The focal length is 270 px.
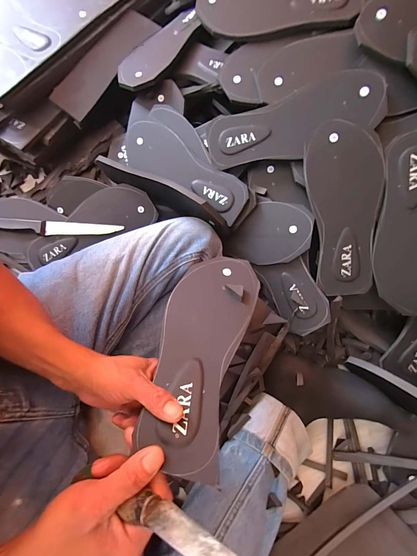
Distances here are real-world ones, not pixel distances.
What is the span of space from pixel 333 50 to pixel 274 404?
0.52 meters

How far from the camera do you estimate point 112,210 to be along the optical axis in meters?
0.47

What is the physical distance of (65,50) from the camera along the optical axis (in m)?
0.47

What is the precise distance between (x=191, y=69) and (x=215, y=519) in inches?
26.81

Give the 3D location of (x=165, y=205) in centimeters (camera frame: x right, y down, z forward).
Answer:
(-7.6, -12.8, 47.5)

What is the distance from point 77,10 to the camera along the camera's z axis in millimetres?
500

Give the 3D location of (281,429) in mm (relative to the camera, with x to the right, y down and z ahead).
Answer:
(105, 217, 386)

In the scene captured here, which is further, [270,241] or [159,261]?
[270,241]

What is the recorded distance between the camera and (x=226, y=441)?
1.333 ft

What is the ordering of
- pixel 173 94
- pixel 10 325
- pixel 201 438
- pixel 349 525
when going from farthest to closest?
pixel 173 94, pixel 349 525, pixel 10 325, pixel 201 438

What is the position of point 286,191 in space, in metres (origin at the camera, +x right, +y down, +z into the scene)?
(0.128, -0.142, 0.443)

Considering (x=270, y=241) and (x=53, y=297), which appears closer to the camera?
(x=53, y=297)

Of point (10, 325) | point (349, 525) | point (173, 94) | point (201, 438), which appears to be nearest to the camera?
point (201, 438)

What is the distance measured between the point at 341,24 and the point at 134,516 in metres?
0.63

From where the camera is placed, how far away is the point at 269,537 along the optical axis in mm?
353

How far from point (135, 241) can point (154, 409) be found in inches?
9.58

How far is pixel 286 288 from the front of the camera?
441mm

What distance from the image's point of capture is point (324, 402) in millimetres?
405

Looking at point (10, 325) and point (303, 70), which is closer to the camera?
point (10, 325)

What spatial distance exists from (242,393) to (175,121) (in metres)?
0.46

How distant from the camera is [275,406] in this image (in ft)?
1.33

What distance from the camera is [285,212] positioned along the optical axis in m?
0.42

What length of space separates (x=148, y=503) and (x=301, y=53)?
572mm
